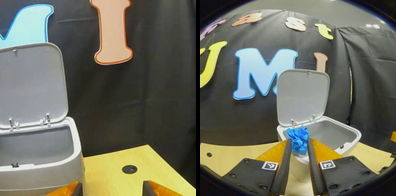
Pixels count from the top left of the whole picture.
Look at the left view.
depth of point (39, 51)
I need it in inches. Point (39, 51) sits about 13.4 inches away.
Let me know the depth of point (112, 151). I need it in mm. Point (112, 151) sits about 731 millimetres away.
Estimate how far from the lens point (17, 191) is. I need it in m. Approximately 0.223 metres.
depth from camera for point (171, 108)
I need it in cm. It's 69.7 centimetres away.
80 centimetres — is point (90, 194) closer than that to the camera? yes
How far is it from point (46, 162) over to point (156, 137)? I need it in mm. It's about 502 millimetres.
